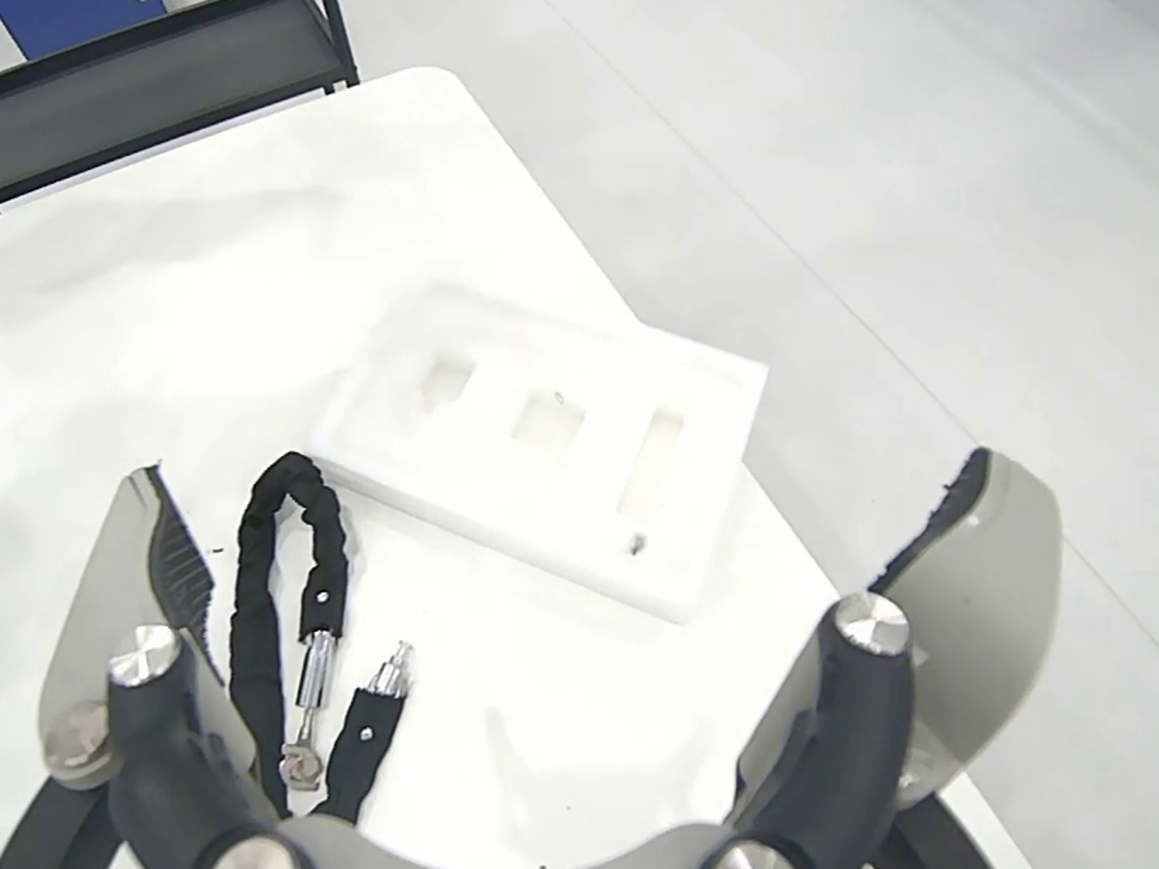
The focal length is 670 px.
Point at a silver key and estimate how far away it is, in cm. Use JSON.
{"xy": [304, 768], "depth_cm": 41.5}
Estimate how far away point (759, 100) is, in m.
1.637
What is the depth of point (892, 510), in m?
1.121
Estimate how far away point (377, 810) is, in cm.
41.6
